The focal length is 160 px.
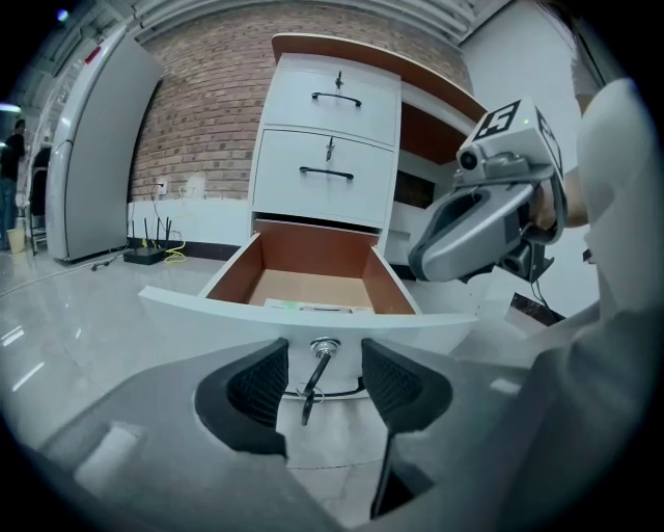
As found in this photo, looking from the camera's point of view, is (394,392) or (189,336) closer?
(394,392)

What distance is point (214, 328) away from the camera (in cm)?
9.6

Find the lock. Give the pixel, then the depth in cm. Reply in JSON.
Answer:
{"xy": [325, 346], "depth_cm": 9.9}

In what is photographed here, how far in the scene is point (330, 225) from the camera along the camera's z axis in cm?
37.0

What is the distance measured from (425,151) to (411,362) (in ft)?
3.122

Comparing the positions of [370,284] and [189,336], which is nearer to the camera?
[189,336]

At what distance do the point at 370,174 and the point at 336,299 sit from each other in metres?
0.298

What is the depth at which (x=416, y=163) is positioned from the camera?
718 mm

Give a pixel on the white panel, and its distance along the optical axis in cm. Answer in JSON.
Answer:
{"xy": [208, 311], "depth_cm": 9.2}

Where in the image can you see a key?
[308,386]

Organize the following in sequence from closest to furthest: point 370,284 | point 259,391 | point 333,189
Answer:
1. point 259,391
2. point 333,189
3. point 370,284

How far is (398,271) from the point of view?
928 mm

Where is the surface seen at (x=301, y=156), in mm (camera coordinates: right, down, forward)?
(-57, -231, 299)

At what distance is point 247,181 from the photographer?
2.528 feet

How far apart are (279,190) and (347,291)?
28.1cm

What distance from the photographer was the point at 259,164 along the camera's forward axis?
294 millimetres

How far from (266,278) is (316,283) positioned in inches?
4.99

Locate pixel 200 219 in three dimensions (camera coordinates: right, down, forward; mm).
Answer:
(-750, -257, 761)

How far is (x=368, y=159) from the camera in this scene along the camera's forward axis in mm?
313

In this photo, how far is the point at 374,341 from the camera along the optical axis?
0.096 meters
